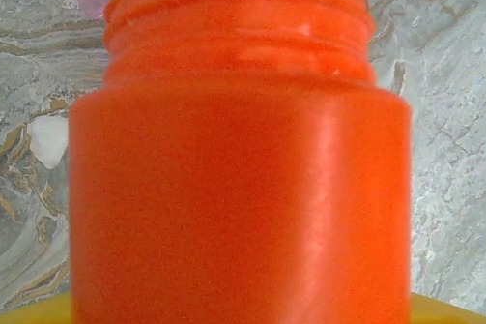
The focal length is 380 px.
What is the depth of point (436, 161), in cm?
17.6
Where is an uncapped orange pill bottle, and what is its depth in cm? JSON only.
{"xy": [242, 215], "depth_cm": 4.7}
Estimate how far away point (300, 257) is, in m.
0.05
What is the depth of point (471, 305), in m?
0.17
